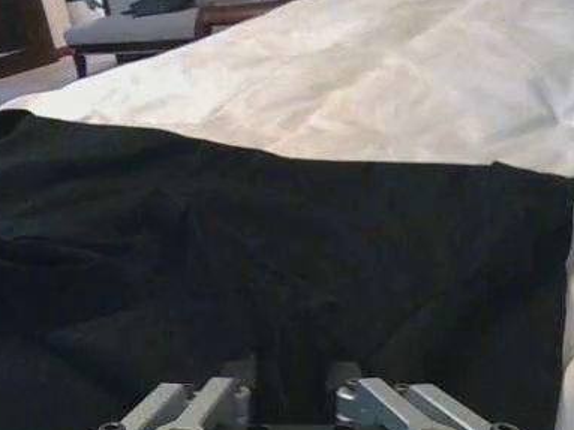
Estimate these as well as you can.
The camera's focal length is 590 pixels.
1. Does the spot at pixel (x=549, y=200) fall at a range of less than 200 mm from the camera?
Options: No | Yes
No
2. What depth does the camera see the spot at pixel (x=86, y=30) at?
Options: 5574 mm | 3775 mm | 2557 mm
3775 mm
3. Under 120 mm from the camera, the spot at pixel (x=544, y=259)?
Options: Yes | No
No
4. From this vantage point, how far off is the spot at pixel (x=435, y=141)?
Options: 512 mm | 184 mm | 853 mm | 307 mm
512 mm
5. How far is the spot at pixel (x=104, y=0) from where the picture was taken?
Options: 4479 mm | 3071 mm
4479 mm
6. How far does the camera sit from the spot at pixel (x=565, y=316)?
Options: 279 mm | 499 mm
279 mm
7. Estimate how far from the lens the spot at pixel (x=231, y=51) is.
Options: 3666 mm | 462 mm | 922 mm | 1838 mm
922 mm
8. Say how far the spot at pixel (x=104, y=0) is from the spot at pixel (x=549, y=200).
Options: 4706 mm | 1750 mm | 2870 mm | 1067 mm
4706 mm
